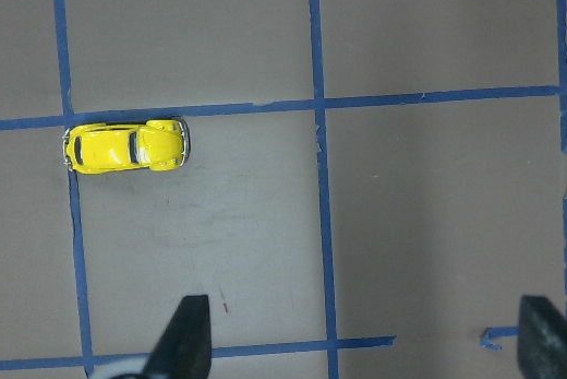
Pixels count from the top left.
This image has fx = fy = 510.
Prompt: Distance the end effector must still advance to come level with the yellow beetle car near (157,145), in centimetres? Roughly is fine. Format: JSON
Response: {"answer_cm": 30}

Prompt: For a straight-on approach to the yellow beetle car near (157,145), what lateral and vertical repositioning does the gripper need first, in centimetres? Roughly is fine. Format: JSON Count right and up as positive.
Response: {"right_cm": -16, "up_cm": 1}

